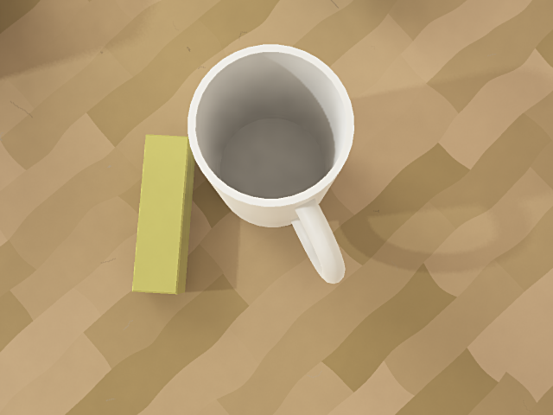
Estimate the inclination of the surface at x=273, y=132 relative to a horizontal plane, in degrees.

0

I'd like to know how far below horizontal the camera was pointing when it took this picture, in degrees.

83

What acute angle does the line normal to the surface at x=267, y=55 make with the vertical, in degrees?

89

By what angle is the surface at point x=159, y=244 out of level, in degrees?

0

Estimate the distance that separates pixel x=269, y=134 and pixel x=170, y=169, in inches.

2.4

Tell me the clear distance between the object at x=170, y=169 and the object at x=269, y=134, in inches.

0.5

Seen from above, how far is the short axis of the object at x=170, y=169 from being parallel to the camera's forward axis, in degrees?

87

